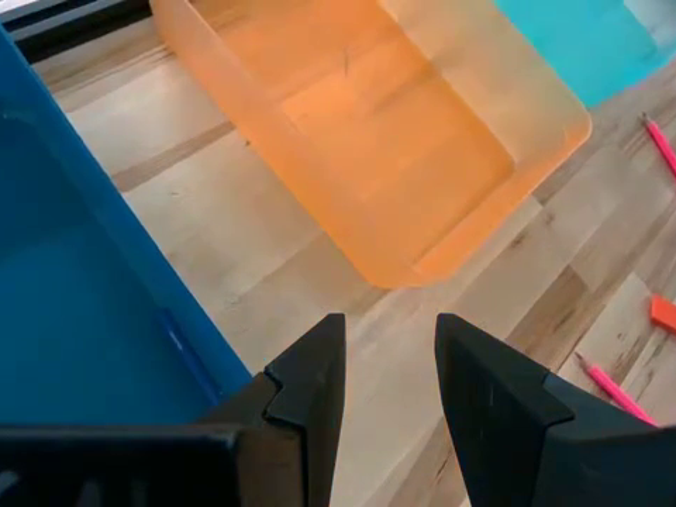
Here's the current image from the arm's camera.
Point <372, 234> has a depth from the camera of 25.5 centimeters.
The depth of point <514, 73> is 33.1 centimeters.
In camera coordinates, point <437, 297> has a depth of 30.7 centimeters.
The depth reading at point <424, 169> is 33.5 centimeters.
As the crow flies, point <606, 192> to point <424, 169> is 17.5 centimeters.
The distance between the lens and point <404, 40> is 36.7 centimeters.
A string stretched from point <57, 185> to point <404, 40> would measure 27.2 centimeters.
